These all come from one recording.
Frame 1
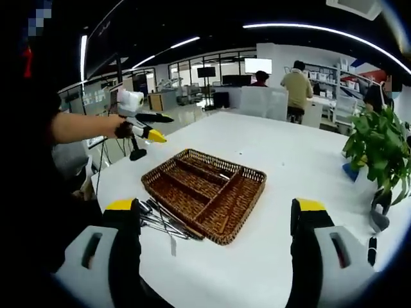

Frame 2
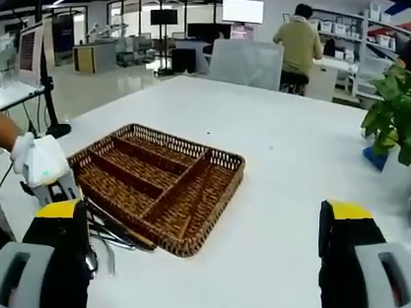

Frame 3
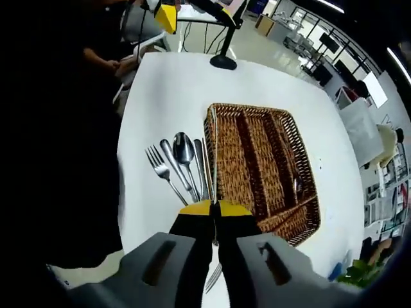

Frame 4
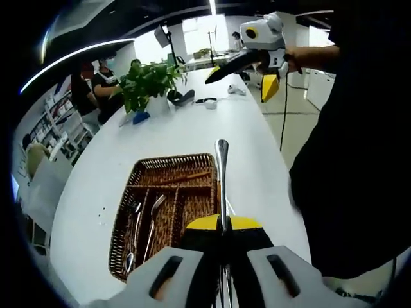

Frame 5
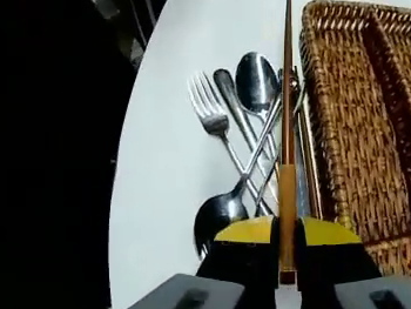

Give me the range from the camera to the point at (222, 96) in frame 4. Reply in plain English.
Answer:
The camera sees the point at (222, 96) in frame 4 at a depth of 72.9 cm.
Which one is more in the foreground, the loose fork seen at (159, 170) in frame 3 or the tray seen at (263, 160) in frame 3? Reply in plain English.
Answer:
For the loose fork seen at (159, 170) in frame 3 versus the tray seen at (263, 160) in frame 3, closer to the camera is the loose fork.
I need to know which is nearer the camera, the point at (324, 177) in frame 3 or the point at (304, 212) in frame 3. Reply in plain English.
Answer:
Comparing how far the point at (324, 177) in frame 3 and the point at (304, 212) in frame 3 are from the camera, the nearer is the point at (304, 212) in frame 3.
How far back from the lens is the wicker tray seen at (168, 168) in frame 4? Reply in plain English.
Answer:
Looking through the camera, the wicker tray seen at (168, 168) in frame 4 is about 39.0 cm away.
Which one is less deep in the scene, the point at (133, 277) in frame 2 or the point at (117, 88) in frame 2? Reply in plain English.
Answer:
Out of the point at (133, 277) in frame 2 and the point at (117, 88) in frame 2, closest to the camera is the point at (133, 277) in frame 2.
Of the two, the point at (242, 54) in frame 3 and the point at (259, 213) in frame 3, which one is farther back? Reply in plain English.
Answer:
Between the point at (242, 54) in frame 3 and the point at (259, 213) in frame 3, the more distant from the lens is the point at (242, 54) in frame 3.
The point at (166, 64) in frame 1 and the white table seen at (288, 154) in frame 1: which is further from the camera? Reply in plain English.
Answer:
Between the white table seen at (288, 154) in frame 1 and the point at (166, 64) in frame 1, the one that lies farther from the camera is the point at (166, 64) in frame 1.
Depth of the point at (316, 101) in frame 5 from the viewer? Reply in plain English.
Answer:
The camera's distance to the point at (316, 101) in frame 5 comes out to 19.0 cm.
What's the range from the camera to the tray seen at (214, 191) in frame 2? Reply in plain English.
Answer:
The distance from the camera to the tray seen at (214, 191) in frame 2 is 43.8 cm.
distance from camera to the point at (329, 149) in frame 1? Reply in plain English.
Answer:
The point at (329, 149) in frame 1 is at a depth of 55.7 cm.
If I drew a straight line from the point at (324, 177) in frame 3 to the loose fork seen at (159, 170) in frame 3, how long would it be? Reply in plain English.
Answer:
Straight-line distance, the point at (324, 177) in frame 3 to the loose fork seen at (159, 170) in frame 3: 51.8 cm.
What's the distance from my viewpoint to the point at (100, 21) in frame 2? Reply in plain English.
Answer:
The camera sees the point at (100, 21) in frame 2 at a depth of 503.8 cm.
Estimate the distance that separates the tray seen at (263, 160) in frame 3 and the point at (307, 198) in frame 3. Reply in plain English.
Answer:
The distance from the tray seen at (263, 160) in frame 3 to the point at (307, 198) in frame 3 is 16.1 cm.
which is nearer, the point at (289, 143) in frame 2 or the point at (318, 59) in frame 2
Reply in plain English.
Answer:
Of the two, the point at (289, 143) in frame 2 and the point at (318, 59) in frame 2, the one nearest the camera is the point at (289, 143) in frame 2.
